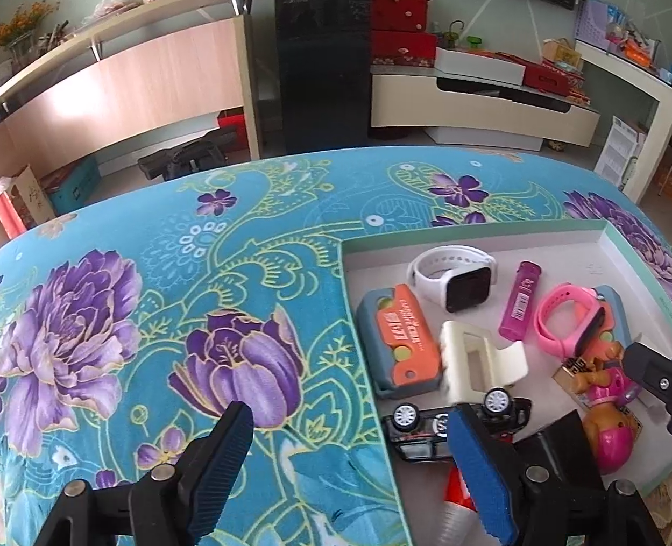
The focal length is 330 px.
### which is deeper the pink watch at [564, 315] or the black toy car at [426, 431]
The pink watch is the farther one.

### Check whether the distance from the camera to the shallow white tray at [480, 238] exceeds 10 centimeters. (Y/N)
Y

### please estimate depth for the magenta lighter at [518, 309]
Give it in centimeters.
Looks like 20.8 centimeters.

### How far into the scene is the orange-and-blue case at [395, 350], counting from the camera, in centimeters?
Depth: 18.3 centimeters.

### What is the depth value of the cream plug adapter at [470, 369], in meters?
0.159 meters or so.

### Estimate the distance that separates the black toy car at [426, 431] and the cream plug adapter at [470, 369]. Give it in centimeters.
Approximately 4.5 centimeters.

